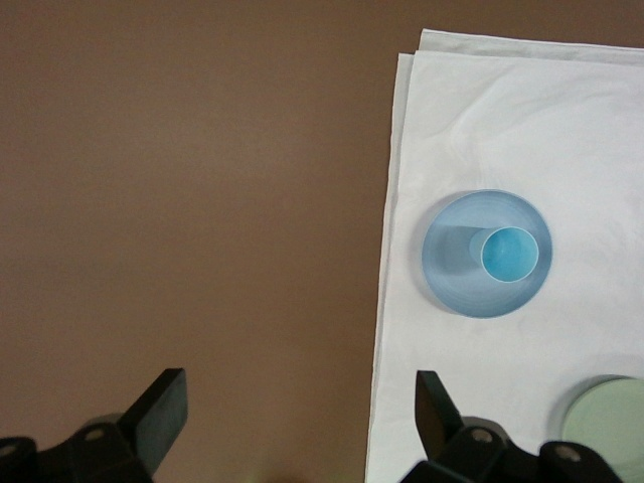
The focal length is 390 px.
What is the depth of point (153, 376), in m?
0.66
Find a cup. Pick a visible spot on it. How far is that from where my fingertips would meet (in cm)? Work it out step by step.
Where the fingertips would meet: pixel (300, 393), depth ≈ 16.4 cm
Cup: pixel (508, 254), depth ≈ 56.5 cm
Ahead = object depth - fingertip depth = 56.5 - 16.4 = 40.1 cm
Right of the fingertips ≈ 27.7 cm
Down from the fingertips ≈ -5.0 cm
Distance = √(ahead² + right² + down²) = √(40.1² + 27.7² + (-5.0)²) = 49.0 cm
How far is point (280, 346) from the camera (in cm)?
64.0
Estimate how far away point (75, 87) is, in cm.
60.1
